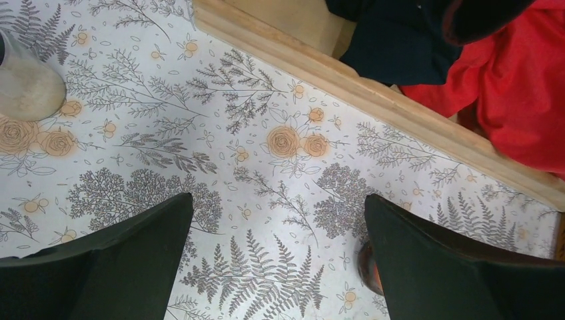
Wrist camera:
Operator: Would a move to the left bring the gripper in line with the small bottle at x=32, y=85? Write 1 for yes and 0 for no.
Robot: 1
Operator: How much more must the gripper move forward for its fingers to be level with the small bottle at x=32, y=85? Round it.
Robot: 14 cm
